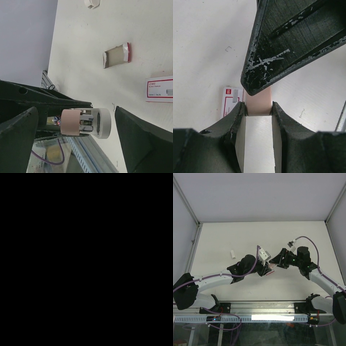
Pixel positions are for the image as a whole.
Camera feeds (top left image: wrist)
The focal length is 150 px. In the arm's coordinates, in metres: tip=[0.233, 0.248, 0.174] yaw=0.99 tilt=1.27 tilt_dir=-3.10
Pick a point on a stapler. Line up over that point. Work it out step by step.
Stapler: at (85, 122)
Where the gripper would land: (169, 103)
Error right in the image: about 0.013 m (measured parallel to the ground, though from here the point appears left of the landing spot)
Error up in the image: about -0.011 m
Image right, in the arm's axes = (cos(yaw), sin(yaw)) = (cos(0.99), sin(0.99)) = (0.549, 0.836)
Image up, in the arm's axes = (-sin(yaw), cos(yaw)) = (-0.836, 0.549)
Move = error right * image right + error up * image up = 0.013 * (0.549, 0.836) + (-0.011) * (-0.836, 0.549) = (0.016, 0.005) m
Goal = tip + move = (0.233, 0.248) + (0.016, 0.005) = (0.249, 0.253) m
Length of the move = sqrt(0.016^2 + 0.005^2) = 0.017 m
Lined up already (within 0.02 m)? 0.017 < 0.02, so yes
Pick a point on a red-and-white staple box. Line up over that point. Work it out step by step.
Red-and-white staple box: at (170, 88)
Where the gripper would land: (169, 103)
Error right in the image: about 0.009 m
Error up in the image: about 0.023 m
Image right, in the arm's axes = (cos(yaw), sin(yaw)) = (cos(0.99), sin(0.99)) = (0.549, 0.836)
Image up, in the arm's axes = (-sin(yaw), cos(yaw)) = (-0.836, 0.549)
Move = error right * image right + error up * image up = 0.009 * (0.549, 0.836) + 0.023 * (-0.836, 0.549) = (-0.014, 0.020) m
Goal = tip + move = (0.233, 0.248) + (-0.014, 0.020) = (0.219, 0.268) m
Length of the move = sqrt((-0.014)^2 + 0.020^2) = 0.024 m
Lined up already (within 0.02 m)? 0.024 >= 0.02, so no
